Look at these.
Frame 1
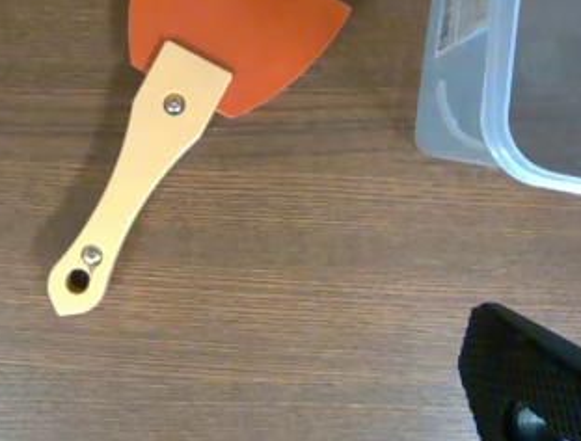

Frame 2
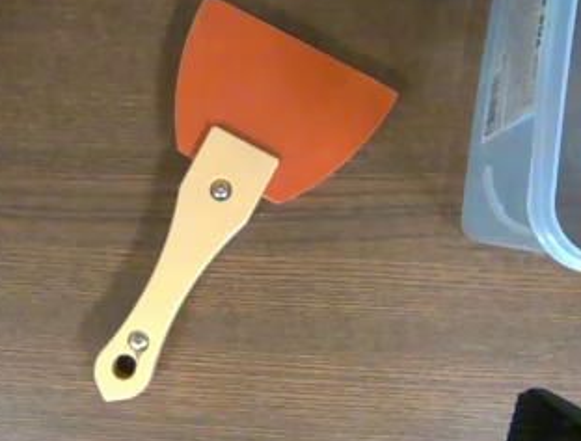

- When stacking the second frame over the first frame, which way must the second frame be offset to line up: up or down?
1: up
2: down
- 1
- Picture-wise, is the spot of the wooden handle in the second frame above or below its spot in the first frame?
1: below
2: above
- 1
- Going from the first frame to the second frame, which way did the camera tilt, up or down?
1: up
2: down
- 1
